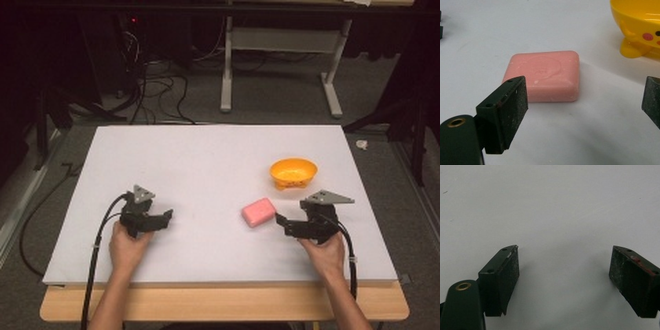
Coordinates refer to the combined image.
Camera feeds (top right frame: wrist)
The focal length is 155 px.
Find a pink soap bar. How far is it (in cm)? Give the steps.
Pixel: (544, 75)
Endpoints: (503, 78), (579, 75)
Size in the image = √((579 − 503)² + (78 − 75)²) = 76 px
Real size ≈ 7.5 cm
Depth = focal length × real size ÷ size in the image = 155 × 7.5 ÷ 76 = 15.3 cm
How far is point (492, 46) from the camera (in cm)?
23.3
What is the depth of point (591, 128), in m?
0.142
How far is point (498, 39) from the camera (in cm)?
24.1
